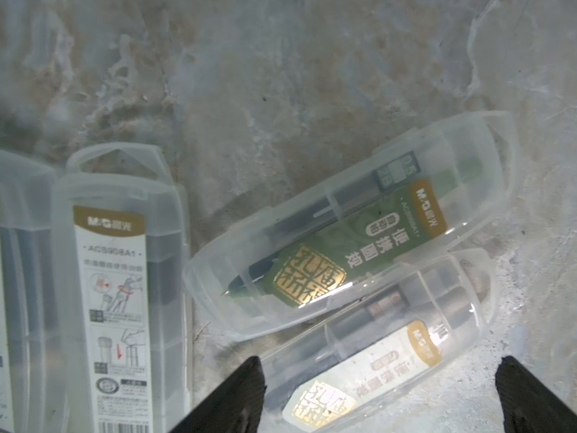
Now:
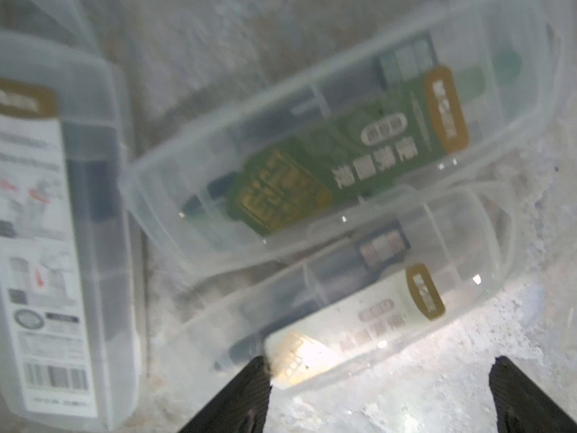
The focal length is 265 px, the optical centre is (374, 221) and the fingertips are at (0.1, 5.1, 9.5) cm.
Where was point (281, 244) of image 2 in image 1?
[307, 311]
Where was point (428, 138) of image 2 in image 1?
[416, 228]
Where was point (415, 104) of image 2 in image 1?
[404, 205]
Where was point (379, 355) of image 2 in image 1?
[390, 397]
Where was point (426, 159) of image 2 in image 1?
[415, 243]
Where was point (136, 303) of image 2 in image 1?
[188, 365]
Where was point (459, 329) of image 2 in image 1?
[458, 369]
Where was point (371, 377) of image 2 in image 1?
[384, 417]
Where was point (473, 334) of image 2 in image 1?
[470, 372]
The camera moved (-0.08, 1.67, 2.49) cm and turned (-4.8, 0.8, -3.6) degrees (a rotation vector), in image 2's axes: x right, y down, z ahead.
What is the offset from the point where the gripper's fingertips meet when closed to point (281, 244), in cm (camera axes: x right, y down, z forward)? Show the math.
Match in image 1: (307, 311)
Lens distortion: small, but non-square pixels can throw off triangulation
Depth ≈ 9.2 cm
Right of the camera = (x − centre x) × depth / focal length = (281 − 374) × 9.2 / 265 = -3.2 cm
Down from the camera = (y − centre y) × depth / focal length = (244 − 221) × 9.2 / 265 = 0.8 cm
Offset = (right, down, depth) − fingertips = (-3.2, 0.8, 9.2) − (0.1, 5.1, 9.5) = (-3.3, -4.3, -0.3) cm
If I closed now, would that point be between the fingertips? no
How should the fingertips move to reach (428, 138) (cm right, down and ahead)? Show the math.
Match in image 1: (416, 228)
Lens distortion: small, but non-square pixels can throw off triangulation
Depth ≈ 7.9 cm
Right of the camera ≈ 1.6 cm
Down from the camera ≈ -2.3 cm
Offset = (right, down, depth) − fingertips = (1.6, -2.3, 7.9) − (0.1, 5.1, 9.5) = (1.5, -7.4, -1.6) cm
If I closed now, would that point be between the fingertips? no
